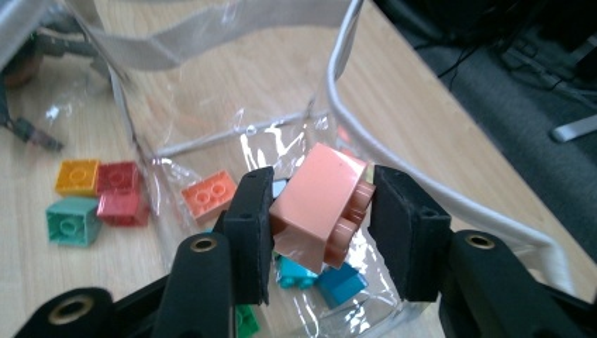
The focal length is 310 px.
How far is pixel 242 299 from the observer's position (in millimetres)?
75

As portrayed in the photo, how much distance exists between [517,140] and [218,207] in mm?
1493

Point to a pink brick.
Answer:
(320,207)

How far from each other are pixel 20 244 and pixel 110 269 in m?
0.080

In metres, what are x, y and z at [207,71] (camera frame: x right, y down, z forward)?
(-0.113, -0.125, 0.386)

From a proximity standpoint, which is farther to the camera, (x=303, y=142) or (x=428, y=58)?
(x=428, y=58)

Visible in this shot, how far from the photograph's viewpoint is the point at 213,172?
31.9 cm

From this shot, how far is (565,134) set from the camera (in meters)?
1.355

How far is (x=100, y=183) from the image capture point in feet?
0.897

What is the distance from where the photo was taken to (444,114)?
0.411 metres

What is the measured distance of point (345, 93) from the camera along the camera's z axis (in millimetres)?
402

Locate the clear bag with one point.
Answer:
(332, 88)

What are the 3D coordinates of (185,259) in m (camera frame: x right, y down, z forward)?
(-0.023, 0.018, 0.062)

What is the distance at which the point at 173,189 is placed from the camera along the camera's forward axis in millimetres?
304

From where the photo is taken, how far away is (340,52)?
0.149 meters

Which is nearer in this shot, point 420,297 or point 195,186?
point 420,297

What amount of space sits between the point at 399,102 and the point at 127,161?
13.21 inches

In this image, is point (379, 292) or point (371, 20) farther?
point (371, 20)

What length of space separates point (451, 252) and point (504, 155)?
4.859 ft
